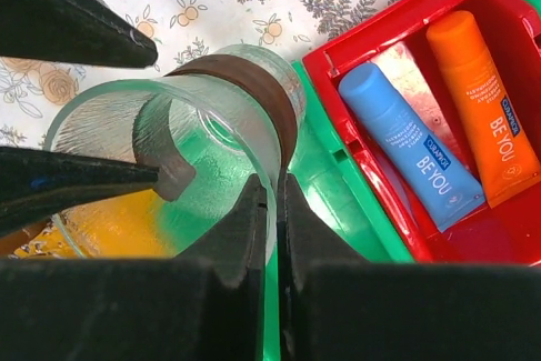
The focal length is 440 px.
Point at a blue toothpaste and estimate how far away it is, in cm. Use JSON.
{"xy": [449, 192], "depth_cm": 30.4}
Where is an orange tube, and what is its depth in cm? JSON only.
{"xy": [508, 164], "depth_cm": 29.9}
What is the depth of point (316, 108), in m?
0.256
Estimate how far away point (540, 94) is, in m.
0.250
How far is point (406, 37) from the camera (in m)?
0.265
